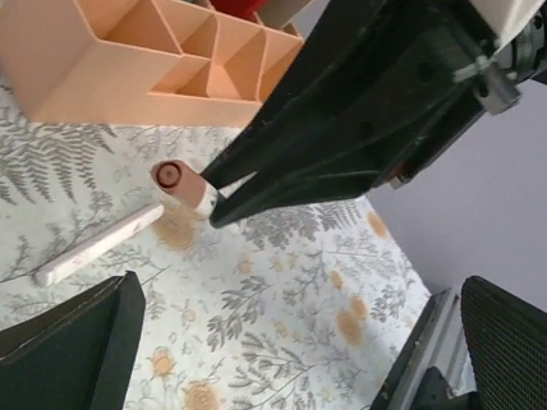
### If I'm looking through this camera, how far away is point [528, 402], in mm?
99 mm or so.

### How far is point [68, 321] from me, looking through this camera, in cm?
Its depth is about 10.7 cm.

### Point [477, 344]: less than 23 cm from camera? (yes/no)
Yes.

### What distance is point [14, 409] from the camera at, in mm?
About 86 mm.

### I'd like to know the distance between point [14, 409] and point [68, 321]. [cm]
Around 2.3 cm, point to point.

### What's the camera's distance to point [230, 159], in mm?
About 234 mm from the camera.

